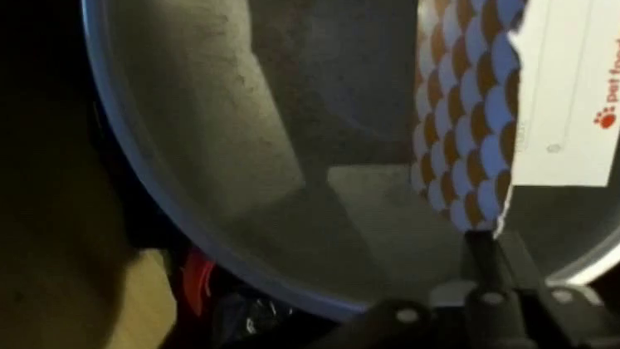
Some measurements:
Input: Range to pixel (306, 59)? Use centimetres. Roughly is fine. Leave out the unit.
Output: 25
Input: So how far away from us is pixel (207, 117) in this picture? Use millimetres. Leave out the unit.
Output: 218
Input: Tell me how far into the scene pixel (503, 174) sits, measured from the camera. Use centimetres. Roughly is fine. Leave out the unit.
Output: 15
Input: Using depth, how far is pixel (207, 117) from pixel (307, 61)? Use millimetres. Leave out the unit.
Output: 54
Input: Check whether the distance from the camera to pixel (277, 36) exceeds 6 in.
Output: yes
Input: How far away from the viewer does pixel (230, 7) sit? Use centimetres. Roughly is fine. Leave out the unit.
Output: 23
